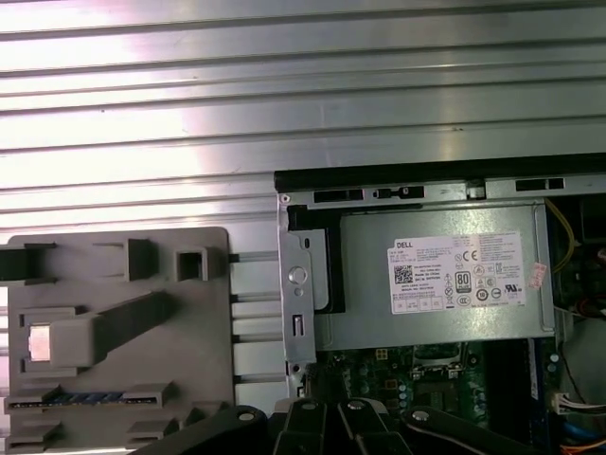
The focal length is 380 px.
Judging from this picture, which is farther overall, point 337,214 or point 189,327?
point 189,327

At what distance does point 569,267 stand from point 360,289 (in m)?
0.263

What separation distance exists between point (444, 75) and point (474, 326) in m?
0.273

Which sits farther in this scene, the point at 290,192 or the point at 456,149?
the point at 456,149

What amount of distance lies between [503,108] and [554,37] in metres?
0.091

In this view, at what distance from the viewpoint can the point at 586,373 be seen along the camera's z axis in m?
0.361

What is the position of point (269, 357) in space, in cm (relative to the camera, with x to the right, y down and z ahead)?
(-3.2, 12.4, 37.1)

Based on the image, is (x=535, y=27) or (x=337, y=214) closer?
(x=337, y=214)

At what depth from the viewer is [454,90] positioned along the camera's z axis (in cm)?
37.8

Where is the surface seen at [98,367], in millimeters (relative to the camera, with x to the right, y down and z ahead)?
(-200, 132, 365)

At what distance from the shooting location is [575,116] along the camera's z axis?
376mm

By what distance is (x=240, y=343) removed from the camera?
14.64 inches

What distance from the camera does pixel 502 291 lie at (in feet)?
0.701

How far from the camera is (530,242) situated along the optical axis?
0.214 metres

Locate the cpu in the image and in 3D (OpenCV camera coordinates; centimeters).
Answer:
(41, 344), at (-24.8, 10.6, 35.3)

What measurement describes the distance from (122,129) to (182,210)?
0.104 meters

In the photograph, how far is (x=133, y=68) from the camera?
38.2 centimetres

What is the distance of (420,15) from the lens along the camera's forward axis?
38.0 centimetres
